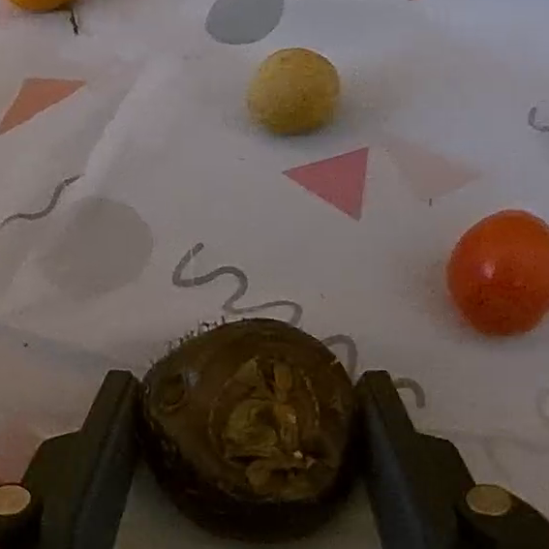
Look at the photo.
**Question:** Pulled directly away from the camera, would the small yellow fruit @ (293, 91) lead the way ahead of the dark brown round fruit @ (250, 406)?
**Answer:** yes

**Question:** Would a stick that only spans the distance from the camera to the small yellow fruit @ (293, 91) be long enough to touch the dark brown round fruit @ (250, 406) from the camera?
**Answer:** yes

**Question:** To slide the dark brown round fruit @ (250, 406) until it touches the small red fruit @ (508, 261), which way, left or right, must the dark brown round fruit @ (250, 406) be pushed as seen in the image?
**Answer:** right

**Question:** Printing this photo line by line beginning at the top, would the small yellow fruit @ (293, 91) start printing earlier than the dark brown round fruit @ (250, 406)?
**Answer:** yes

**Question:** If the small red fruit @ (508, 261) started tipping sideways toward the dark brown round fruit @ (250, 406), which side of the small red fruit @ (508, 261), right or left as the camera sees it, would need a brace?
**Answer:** left

